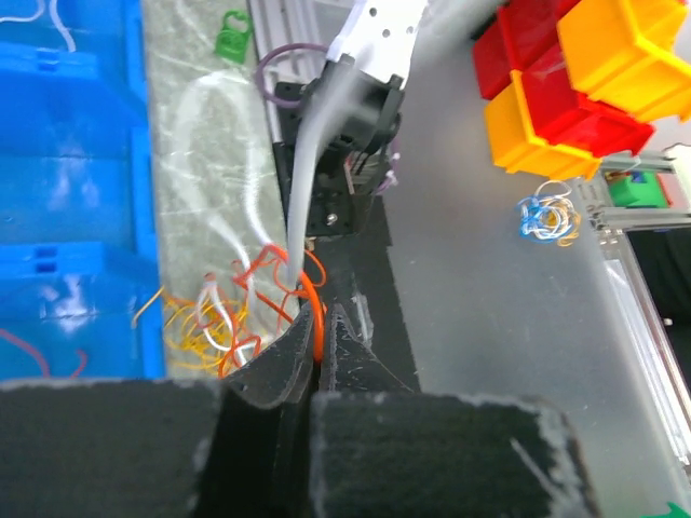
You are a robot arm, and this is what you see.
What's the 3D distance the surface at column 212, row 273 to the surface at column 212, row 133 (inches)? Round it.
Approx. 6 inches.
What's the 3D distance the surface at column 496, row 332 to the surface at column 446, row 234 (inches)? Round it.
Approx. 5 inches.
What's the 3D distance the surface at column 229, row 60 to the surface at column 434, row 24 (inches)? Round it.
Approx. 14 inches.
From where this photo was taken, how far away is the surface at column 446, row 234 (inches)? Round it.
Approx. 21 inches.
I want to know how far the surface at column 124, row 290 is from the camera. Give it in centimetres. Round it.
Approx. 32 centimetres.
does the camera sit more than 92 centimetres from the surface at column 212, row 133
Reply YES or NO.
NO.
